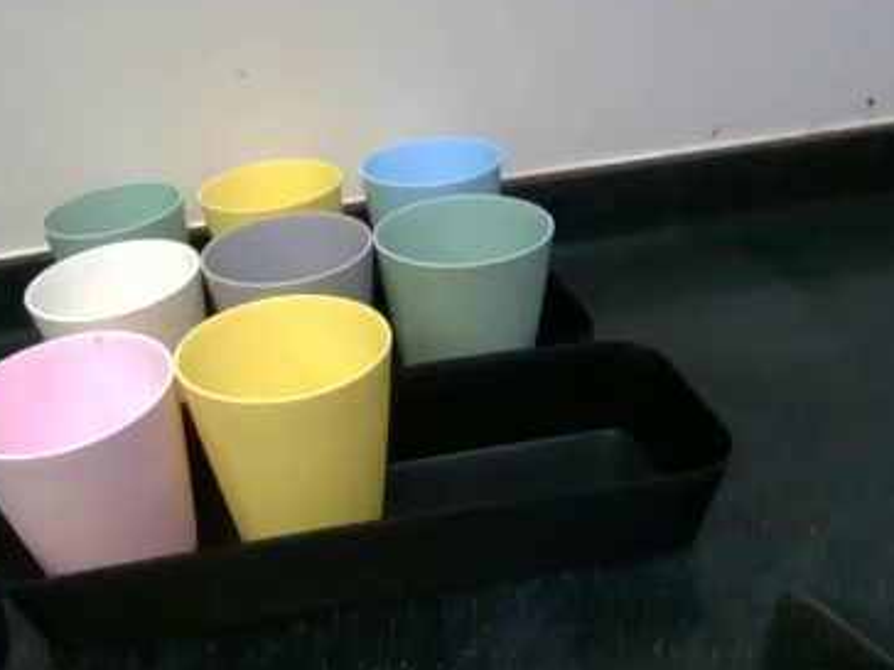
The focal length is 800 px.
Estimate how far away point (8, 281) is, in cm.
53.3
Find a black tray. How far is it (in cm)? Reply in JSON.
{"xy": [558, 442], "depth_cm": 36.0}
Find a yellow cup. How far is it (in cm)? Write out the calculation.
Position in the image: (286, 361)
Edges: (274, 297), (314, 529)
Size in pixels = √((314 - 274)² + (529 - 297)²) = 235 px
Real size ≈ 9.1 cm
Depth = focal length · real size / size in pixels = 800 · 9.1 / 235 = 31.0 cm
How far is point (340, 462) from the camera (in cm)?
27.0
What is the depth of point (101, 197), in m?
0.488
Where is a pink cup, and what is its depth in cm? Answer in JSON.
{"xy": [67, 423], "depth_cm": 30.8}
